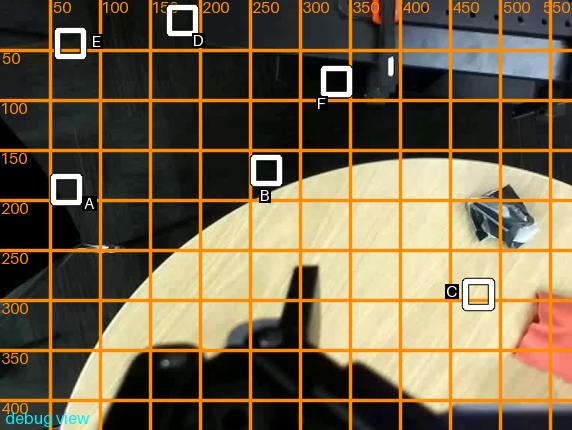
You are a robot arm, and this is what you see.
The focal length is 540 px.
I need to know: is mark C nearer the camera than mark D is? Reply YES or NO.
YES
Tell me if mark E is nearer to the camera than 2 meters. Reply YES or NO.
YES
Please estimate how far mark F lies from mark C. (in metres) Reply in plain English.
0.81 meters
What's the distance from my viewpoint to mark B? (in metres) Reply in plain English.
Its depth is about 1.36 meters.
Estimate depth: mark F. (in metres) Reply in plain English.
I'd say 1.31 meters.
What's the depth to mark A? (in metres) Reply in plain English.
Maybe 1.40 meters.
